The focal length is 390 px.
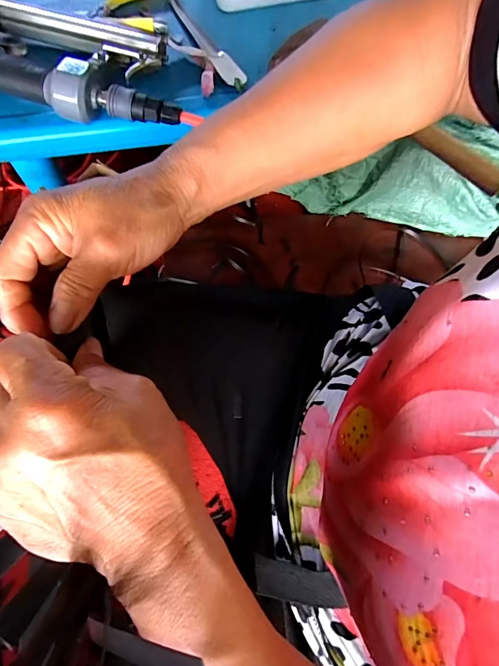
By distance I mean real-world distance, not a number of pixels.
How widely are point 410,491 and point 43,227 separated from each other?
220 millimetres

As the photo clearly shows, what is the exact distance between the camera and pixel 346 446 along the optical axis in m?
0.265

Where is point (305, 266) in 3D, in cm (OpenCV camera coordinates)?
(11.5, -15.2, 92.4)

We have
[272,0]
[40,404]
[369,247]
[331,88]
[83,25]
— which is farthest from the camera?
[369,247]

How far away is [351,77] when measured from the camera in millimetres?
219

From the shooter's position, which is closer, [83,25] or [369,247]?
[83,25]

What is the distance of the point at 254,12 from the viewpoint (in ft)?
1.577

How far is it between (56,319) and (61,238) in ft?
0.135

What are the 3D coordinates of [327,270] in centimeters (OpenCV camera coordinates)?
(16.7, -14.3, 93.5)

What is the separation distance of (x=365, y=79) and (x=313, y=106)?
0.097ft

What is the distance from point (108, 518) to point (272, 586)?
226 mm

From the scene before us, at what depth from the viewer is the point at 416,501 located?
0.669 ft

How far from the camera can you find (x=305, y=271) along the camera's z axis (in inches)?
36.10

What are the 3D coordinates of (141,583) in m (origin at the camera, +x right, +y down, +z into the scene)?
(-0.044, 0.098, 0.150)

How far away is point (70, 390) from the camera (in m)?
0.139

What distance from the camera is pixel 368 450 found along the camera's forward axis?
245 millimetres

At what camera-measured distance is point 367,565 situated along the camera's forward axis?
0.224 metres

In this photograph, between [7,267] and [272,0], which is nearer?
[7,267]

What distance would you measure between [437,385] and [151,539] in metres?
0.153

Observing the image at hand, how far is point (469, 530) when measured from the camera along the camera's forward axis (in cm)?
18.0

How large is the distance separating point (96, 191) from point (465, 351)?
193mm

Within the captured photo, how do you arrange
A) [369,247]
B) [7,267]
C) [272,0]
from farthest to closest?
[369,247] → [272,0] → [7,267]

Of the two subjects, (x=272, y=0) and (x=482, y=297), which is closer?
(x=482, y=297)
